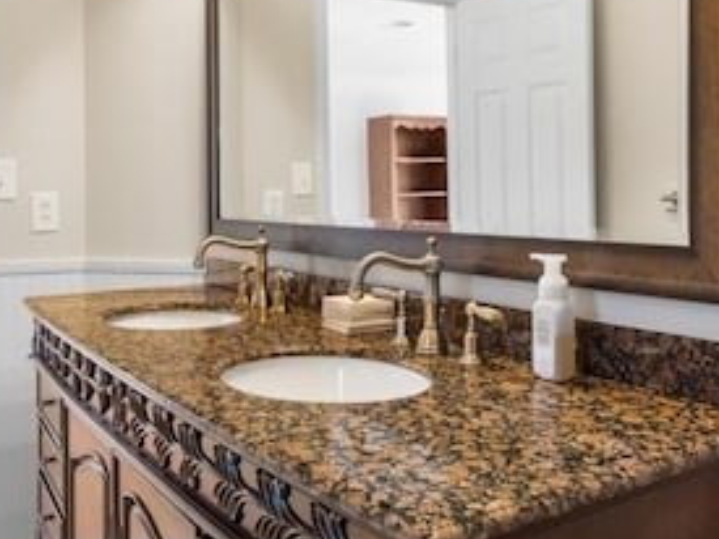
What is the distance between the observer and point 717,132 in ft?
3.18

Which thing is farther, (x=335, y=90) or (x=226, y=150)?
(x=226, y=150)

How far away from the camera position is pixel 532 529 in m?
0.72

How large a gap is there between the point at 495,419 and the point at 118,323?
1197 millimetres

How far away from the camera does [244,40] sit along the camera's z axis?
224 centimetres

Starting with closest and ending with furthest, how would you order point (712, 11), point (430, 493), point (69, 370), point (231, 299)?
point (430, 493)
point (712, 11)
point (69, 370)
point (231, 299)

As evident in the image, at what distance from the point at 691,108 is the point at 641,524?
20.1 inches

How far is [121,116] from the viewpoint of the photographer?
8.31ft

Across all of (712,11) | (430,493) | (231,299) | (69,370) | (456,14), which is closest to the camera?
(430,493)

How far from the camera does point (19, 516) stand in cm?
258

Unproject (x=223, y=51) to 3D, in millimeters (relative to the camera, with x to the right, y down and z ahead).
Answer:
(-399, -649, 2369)

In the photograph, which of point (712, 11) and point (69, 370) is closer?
point (712, 11)

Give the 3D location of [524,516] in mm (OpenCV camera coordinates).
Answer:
(143, 212, 704)

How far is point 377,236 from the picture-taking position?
170 centimetres

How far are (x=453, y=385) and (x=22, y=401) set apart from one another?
1860 mm

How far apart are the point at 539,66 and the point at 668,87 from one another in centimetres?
27

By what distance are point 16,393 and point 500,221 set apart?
183 cm

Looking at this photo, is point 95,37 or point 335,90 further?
point 95,37

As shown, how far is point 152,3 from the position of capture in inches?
97.8

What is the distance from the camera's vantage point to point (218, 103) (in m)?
2.42

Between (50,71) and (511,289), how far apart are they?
1.81 metres

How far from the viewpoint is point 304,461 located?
0.82m

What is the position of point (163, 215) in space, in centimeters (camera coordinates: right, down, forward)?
(-61, -17, 255)
